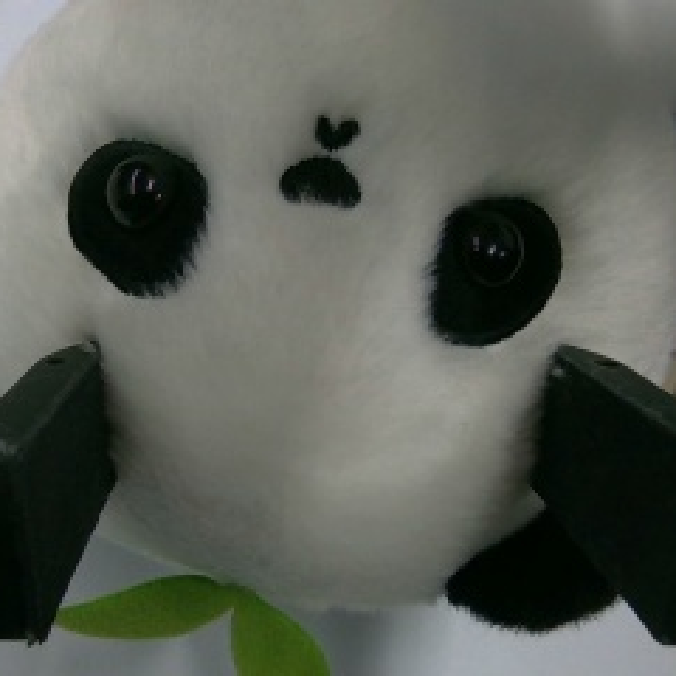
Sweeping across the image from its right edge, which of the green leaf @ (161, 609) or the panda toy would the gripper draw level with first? The panda toy
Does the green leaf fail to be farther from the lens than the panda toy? No
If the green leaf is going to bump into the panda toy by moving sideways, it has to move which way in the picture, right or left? Right
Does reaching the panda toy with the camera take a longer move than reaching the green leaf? No
